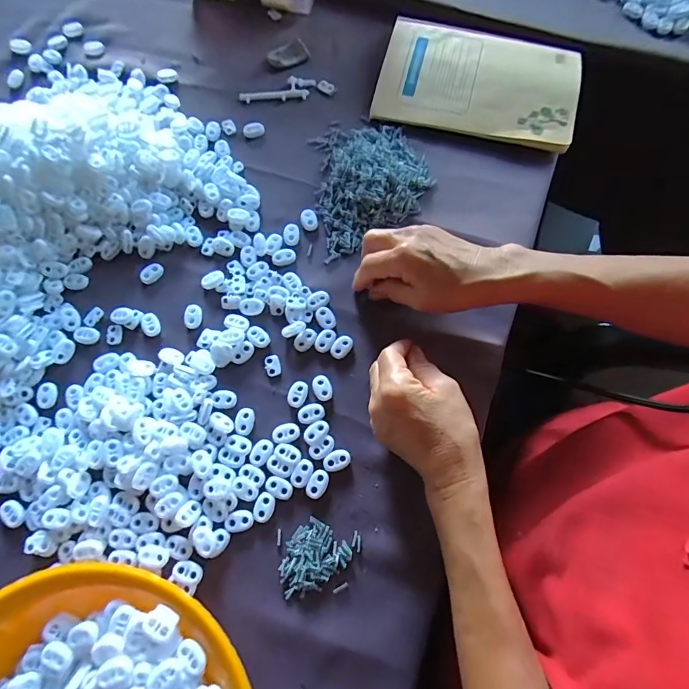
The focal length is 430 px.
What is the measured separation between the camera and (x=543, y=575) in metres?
0.292

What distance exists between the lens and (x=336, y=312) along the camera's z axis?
15.44 inches

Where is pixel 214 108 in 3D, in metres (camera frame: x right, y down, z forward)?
(-0.147, -0.267, 0.483)

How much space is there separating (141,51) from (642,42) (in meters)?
0.580

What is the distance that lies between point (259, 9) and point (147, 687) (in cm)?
67.9

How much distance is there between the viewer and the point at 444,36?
491 millimetres

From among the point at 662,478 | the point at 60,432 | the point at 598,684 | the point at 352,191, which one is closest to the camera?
the point at 598,684

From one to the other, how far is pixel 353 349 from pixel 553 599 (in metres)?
0.230

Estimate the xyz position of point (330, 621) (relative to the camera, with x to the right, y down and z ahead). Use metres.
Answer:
(-0.010, 0.204, 0.315)

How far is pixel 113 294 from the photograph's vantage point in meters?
0.407

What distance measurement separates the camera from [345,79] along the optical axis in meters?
0.483

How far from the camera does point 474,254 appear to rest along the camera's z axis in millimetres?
337

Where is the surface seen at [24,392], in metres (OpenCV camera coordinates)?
(-0.279, 0.042, 0.373)

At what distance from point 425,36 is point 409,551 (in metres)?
0.541

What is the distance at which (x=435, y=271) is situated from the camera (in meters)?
0.331

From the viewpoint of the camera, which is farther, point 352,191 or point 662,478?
point 352,191

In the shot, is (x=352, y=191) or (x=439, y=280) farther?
(x=352, y=191)

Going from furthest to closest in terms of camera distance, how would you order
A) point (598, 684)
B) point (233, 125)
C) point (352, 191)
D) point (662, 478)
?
point (233, 125)
point (352, 191)
point (662, 478)
point (598, 684)

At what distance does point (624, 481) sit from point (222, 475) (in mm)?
290

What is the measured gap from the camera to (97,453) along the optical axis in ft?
1.142

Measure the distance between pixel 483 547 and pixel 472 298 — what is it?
17.9 centimetres

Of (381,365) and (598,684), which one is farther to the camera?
(381,365)

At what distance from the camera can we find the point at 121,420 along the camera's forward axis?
0.353 m
